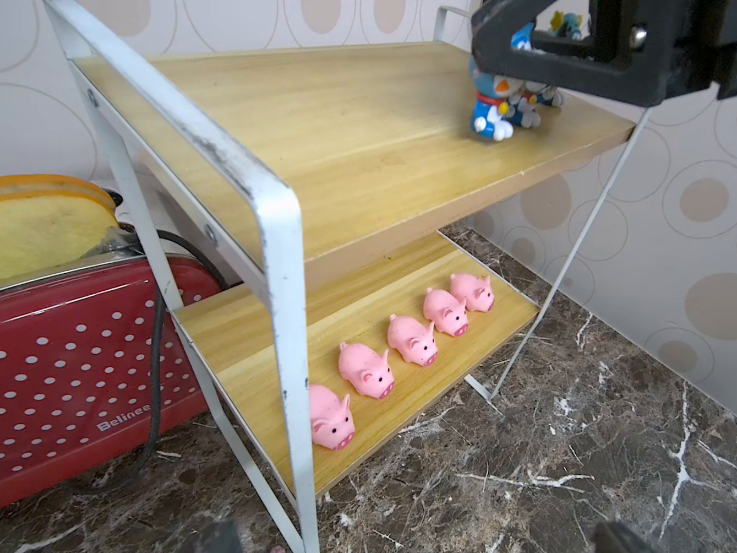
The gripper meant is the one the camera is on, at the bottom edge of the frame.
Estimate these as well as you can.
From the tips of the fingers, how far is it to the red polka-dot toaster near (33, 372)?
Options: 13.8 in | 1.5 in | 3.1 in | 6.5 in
13.8 in
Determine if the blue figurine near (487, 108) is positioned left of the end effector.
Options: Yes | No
No
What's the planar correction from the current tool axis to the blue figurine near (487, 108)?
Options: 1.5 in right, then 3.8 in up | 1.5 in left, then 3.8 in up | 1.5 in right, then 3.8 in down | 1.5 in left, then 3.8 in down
1.5 in right, then 3.8 in up
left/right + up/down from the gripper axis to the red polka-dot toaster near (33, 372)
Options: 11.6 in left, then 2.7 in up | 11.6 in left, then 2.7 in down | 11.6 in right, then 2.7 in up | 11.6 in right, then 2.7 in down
11.6 in left, then 2.7 in down
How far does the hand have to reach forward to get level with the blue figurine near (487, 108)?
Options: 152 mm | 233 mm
152 mm
